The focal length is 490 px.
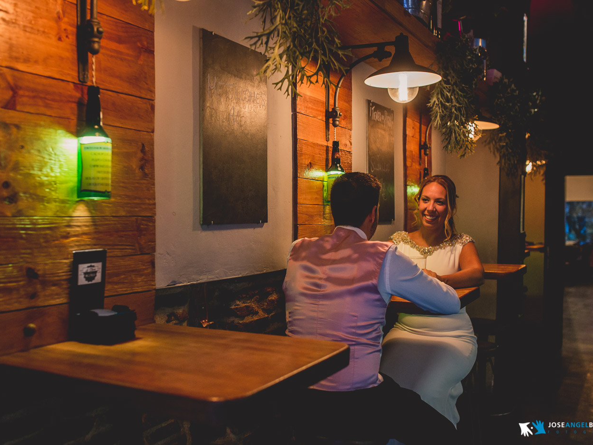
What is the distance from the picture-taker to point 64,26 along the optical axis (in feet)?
5.16

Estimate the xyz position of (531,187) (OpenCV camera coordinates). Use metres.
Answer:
(3.54, -0.53, 7.38)

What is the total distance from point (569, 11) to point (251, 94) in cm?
638

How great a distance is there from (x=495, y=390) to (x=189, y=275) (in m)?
3.05

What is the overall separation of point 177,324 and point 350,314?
73cm

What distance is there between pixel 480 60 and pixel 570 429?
9.14 feet

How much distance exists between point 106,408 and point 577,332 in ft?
22.4

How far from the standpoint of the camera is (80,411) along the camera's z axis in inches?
63.9

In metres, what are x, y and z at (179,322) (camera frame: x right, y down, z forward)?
(-0.48, 0.41, 2.03)

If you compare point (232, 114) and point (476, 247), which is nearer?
point (232, 114)

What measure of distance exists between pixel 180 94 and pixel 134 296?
0.86 m

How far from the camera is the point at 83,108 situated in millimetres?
1626

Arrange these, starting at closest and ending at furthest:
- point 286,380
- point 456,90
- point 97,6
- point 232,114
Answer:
point 286,380 → point 97,6 → point 232,114 → point 456,90

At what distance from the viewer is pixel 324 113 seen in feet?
10.2

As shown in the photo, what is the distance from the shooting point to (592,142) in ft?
27.7

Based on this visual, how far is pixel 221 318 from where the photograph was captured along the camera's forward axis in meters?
2.25

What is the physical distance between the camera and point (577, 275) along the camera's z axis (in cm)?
1285

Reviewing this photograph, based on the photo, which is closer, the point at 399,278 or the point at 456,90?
the point at 399,278

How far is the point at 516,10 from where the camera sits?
5.74 meters

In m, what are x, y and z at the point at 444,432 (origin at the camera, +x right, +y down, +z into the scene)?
(0.54, 0.77, 1.79)

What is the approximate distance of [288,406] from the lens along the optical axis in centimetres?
177

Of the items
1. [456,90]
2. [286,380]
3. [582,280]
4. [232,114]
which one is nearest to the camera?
[286,380]

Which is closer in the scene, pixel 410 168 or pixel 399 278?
pixel 399 278
